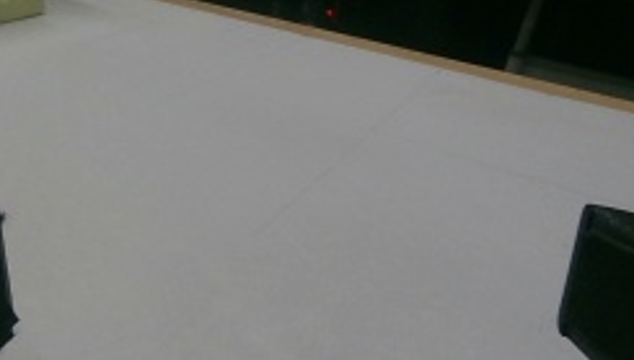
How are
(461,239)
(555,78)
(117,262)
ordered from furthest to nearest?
1. (555,78)
2. (461,239)
3. (117,262)

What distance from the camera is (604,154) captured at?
35.9 cm

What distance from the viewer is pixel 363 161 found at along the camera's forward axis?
0.306 m

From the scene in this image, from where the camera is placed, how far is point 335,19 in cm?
207.9

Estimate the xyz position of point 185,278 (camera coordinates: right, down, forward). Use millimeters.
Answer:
(-49, 36, 202)

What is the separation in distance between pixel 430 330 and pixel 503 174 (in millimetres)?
140

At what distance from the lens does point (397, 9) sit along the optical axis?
1838 millimetres

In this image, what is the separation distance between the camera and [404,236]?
24.9cm

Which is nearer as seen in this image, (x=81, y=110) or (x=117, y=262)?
(x=117, y=262)

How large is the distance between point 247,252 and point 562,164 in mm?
205

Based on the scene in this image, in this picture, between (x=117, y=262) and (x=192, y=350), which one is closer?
(x=192, y=350)

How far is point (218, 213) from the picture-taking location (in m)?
0.243

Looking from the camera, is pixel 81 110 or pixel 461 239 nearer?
pixel 461 239

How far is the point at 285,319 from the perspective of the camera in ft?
0.630

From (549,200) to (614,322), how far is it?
22.1 centimetres

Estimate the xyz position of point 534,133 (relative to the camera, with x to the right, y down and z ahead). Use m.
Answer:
(0.133, -0.028, 0.374)

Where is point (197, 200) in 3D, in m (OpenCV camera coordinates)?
(-0.054, 0.009, 0.249)

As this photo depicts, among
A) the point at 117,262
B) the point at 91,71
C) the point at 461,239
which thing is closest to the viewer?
the point at 117,262

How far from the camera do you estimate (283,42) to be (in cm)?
47.9

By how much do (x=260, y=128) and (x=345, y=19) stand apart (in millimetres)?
1794

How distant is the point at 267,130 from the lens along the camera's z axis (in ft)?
1.064

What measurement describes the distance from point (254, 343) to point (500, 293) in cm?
10.0

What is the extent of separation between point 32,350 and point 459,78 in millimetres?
370
